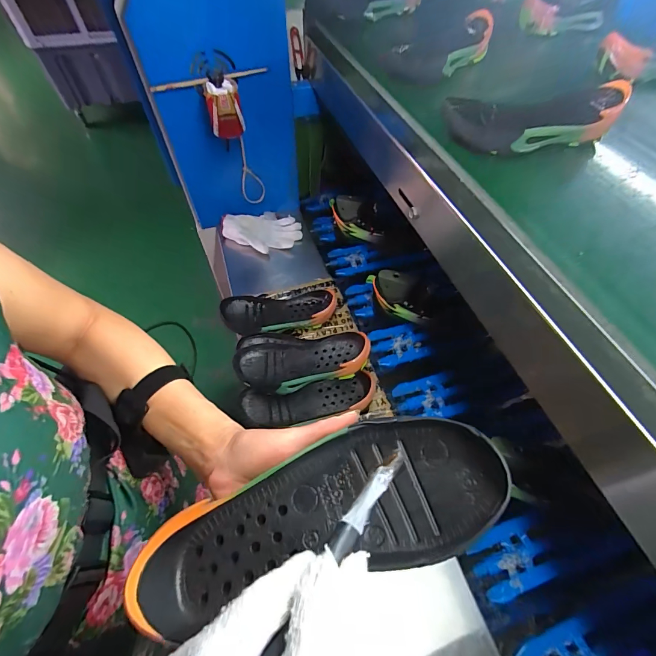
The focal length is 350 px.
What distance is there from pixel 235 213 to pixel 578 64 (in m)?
0.883

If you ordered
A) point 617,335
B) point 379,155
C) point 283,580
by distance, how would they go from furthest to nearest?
point 379,155, point 617,335, point 283,580

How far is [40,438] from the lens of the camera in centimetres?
20.3

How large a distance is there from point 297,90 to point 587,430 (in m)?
0.873

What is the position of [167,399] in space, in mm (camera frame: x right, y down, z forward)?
(-150, 66, 324)

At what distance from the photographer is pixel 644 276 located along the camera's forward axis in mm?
337

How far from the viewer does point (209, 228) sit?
956 millimetres

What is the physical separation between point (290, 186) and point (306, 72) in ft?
1.034

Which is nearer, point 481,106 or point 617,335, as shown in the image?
point 617,335

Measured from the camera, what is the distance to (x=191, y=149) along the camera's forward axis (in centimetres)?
79.7

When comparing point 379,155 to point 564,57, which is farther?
point 564,57

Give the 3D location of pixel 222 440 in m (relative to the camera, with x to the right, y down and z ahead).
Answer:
(-0.091, 0.096, 0.300)

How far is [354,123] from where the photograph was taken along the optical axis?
0.643 meters

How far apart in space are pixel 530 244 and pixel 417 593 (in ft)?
1.616

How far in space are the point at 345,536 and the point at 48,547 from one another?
177 mm

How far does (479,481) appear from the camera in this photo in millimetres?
226

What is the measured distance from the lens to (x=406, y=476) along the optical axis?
0.247 metres

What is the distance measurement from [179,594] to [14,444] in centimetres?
14.2

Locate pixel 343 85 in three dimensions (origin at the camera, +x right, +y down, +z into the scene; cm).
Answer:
(2.7, -41.9, 60.1)

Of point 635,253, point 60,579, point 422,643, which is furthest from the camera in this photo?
point 422,643

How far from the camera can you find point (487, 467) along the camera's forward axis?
0.226 m

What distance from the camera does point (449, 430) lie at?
0.244m

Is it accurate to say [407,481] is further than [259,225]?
No
